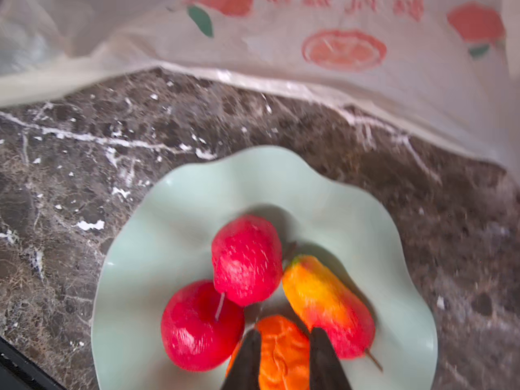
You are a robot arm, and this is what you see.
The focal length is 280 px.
Horizontally in the camera view, the space between the dark red fruit at (200,339) and the elongated red-yellow fruit at (325,304) lies on which side of the elongated red-yellow fruit at (325,304), left or right?
left
If the frame were rotated by two half-turns, where would the dark red fruit at (200,339) sit relative to the elongated red-yellow fruit at (325,304), right or left?
left
